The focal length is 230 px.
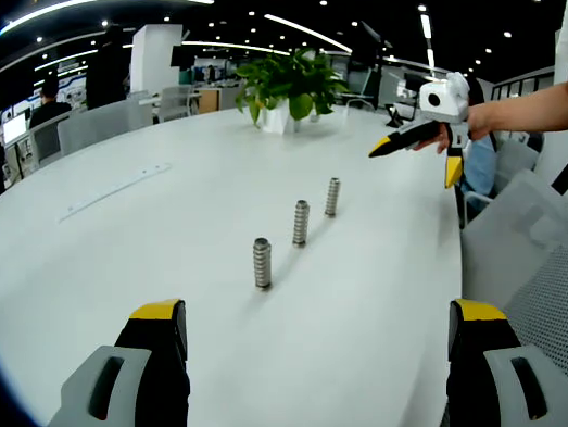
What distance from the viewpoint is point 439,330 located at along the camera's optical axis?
6.46 inches

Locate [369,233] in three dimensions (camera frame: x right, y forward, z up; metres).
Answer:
(0.117, 0.299, -0.027)

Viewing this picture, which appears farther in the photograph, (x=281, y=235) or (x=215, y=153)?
(x=215, y=153)

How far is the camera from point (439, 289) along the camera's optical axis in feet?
0.68

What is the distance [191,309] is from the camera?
19.1 centimetres

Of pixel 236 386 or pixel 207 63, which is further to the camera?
pixel 207 63

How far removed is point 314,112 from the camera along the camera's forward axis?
38.79 inches

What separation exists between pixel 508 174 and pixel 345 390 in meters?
1.33

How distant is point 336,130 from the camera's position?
2.785ft

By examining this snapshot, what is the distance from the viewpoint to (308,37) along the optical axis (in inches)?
190.93

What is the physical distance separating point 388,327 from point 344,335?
4.3 centimetres

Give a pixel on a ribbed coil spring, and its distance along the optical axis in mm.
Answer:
(262, 266), 199 mm

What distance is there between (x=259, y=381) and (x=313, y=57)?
80.2 cm

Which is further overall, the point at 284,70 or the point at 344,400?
the point at 284,70

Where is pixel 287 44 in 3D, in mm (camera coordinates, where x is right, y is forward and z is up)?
(-58, 5087, 4645)

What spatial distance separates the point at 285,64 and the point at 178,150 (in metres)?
0.41

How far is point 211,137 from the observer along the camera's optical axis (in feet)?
2.23

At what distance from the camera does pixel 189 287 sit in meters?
0.21
